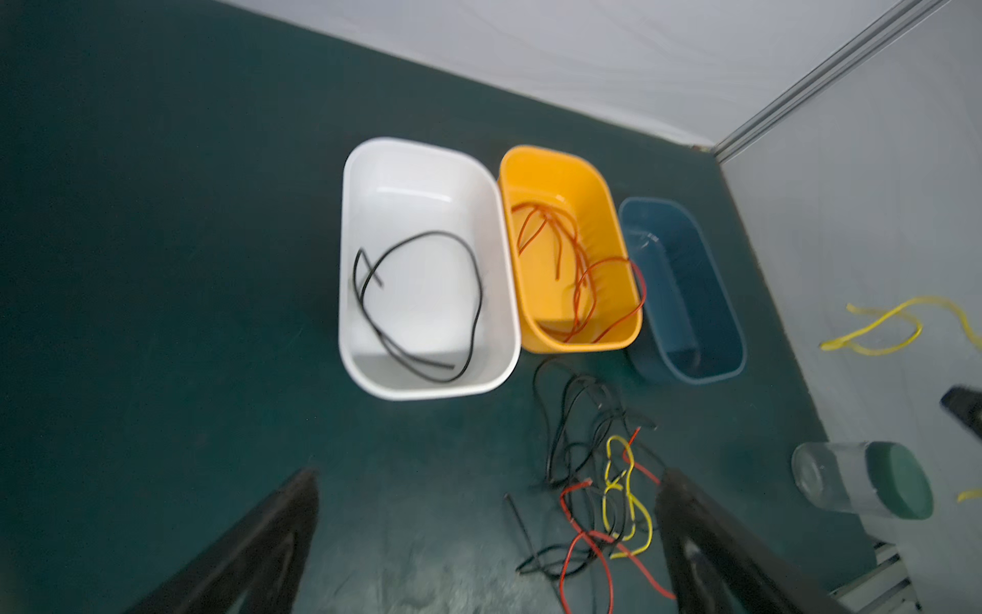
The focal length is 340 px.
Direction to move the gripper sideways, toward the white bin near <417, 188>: left.
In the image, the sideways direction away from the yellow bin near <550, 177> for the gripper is left.
